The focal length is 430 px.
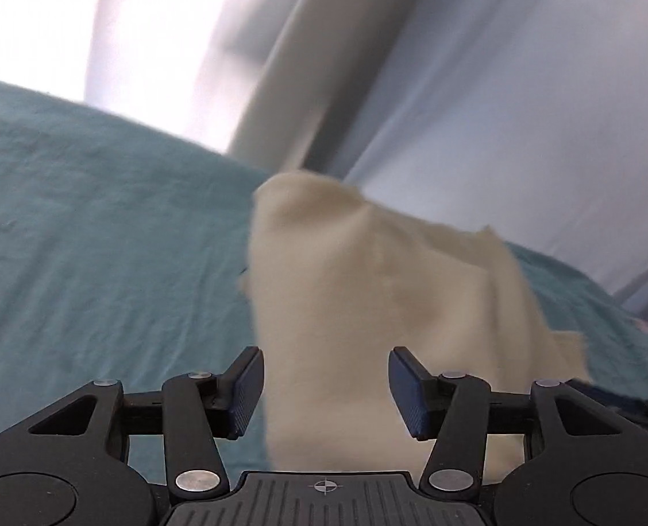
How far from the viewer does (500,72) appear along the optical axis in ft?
1.293

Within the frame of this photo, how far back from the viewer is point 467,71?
397mm

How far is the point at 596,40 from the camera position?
13.88 inches

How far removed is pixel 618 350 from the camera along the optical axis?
0.429 metres

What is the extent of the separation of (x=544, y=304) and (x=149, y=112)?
18.74 inches

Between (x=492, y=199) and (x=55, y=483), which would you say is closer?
(x=55, y=483)

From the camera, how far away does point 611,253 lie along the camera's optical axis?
0.584m

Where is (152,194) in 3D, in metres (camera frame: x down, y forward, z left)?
(-0.051, 0.301, 0.129)

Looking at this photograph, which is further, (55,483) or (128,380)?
(128,380)

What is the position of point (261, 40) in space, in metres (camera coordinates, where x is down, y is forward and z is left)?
(-0.216, 0.374, 0.061)

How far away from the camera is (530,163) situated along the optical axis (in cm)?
48.2

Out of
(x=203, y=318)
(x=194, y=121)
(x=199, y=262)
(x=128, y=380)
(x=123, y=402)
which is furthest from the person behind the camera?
(x=194, y=121)

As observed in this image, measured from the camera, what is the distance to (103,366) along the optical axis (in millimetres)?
201

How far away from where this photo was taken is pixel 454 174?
495mm

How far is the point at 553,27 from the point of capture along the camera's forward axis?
34.9 cm

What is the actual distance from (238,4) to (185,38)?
0.063 meters

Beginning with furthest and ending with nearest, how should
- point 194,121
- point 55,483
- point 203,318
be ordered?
point 194,121 > point 203,318 > point 55,483

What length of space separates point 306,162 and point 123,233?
247 millimetres

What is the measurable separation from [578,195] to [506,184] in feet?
0.399

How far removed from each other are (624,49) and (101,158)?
54.7 cm

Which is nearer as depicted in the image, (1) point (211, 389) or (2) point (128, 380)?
(1) point (211, 389)

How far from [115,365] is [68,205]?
0.130 meters

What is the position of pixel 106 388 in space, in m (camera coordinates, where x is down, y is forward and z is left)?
(0.030, 0.089, 0.051)
